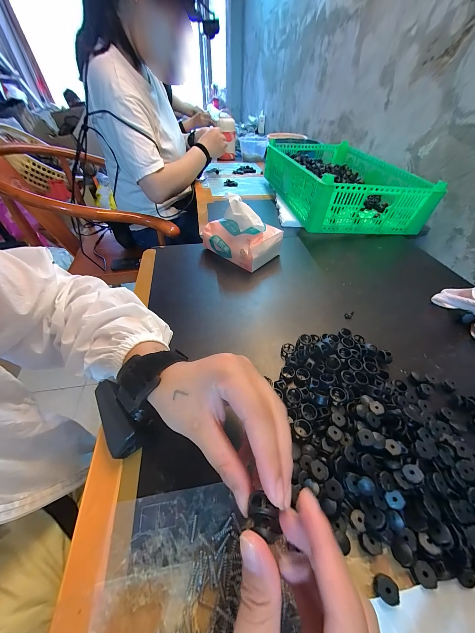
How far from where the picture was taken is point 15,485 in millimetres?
207

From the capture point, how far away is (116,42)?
0.587m

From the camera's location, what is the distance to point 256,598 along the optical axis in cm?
10.1

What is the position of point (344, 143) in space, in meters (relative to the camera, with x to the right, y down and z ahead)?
(0.362, -0.586, 0.750)

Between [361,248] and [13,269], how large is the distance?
58.5cm

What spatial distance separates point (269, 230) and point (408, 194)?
0.320 m

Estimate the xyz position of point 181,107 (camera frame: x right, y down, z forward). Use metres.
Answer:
(-0.352, -1.319, 1.400)

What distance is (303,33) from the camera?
42.51 inches

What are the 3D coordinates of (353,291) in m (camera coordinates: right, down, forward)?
(0.203, -0.044, 0.387)

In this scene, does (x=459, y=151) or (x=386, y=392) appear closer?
(x=386, y=392)

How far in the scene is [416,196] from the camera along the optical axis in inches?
18.60

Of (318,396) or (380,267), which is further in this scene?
(380,267)

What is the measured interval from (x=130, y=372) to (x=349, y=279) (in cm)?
39.0

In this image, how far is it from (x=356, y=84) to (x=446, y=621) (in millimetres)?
1214

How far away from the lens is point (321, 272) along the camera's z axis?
0.421 metres

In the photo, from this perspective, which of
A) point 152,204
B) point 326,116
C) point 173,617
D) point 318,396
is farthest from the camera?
point 326,116

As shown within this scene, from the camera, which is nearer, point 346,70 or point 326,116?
point 346,70

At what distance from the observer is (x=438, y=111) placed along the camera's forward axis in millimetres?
526

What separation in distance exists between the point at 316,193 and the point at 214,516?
54.8cm

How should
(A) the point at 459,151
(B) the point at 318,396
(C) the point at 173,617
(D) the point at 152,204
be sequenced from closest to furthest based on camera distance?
(C) the point at 173,617
(B) the point at 318,396
(A) the point at 459,151
(D) the point at 152,204

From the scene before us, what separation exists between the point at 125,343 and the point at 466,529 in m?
0.310

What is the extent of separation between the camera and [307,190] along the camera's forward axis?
0.508 metres

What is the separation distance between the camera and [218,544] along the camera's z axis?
0.167 metres
